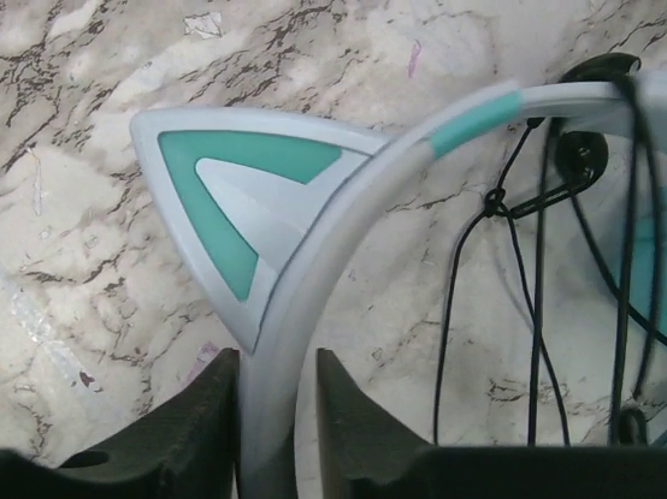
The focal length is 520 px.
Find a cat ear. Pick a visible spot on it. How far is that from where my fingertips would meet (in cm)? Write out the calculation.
Where the fingertips would meet: pixel (278, 360), depth: about 14.9 cm
Cat ear: pixel (247, 167), depth: about 8.7 cm
Ahead = object depth - fingertip depth = 8.7 - 14.9 = -6.2 cm
Right of the fingertips: about -0.2 cm
Down from the fingertips: about -4.0 cm
Total distance = sqrt(ahead^2 + right^2 + down^2) = sqrt((-6.2)^2 + (-0.2)^2 + (-4.0)^2) = 7.4 cm
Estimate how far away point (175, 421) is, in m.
0.09
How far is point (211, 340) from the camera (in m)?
0.17
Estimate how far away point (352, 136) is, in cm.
9.0
